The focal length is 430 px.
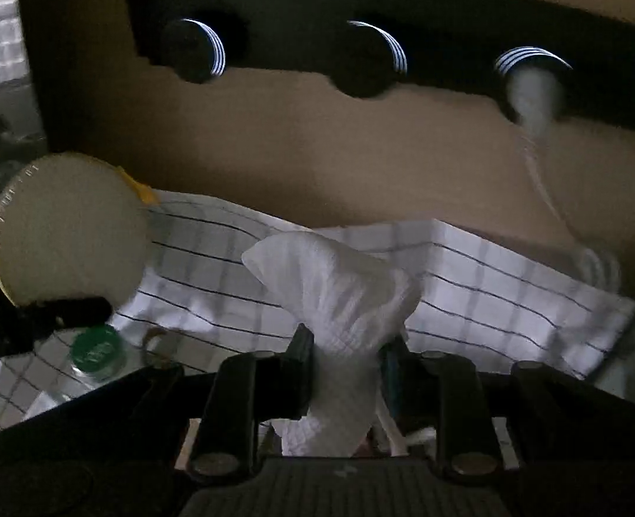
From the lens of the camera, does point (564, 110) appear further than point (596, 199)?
No

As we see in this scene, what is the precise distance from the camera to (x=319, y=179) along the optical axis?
424 mm

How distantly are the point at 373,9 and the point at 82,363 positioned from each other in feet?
1.44

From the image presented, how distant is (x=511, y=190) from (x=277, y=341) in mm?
308

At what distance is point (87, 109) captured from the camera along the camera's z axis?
0.47m

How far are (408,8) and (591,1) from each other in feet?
0.43

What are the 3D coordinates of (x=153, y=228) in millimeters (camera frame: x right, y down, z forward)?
(-207, -35, 529)

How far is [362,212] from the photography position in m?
0.43

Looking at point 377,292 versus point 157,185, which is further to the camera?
point 157,185

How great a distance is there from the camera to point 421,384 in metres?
0.09

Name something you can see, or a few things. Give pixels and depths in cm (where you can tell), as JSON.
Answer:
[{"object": "black rail", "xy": [423, 29], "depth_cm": 27.4}, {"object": "green cap", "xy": [96, 350], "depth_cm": 43.1}, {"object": "pale cord", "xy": [537, 175]}]

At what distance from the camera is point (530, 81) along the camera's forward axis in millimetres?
240

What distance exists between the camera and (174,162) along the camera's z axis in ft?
1.56

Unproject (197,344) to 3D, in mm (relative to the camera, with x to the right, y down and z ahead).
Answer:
(-149, 107, 526)

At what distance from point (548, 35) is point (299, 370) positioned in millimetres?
275

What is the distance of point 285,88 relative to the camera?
367mm

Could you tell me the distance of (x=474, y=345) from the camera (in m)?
0.46

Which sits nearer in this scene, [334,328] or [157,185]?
[334,328]
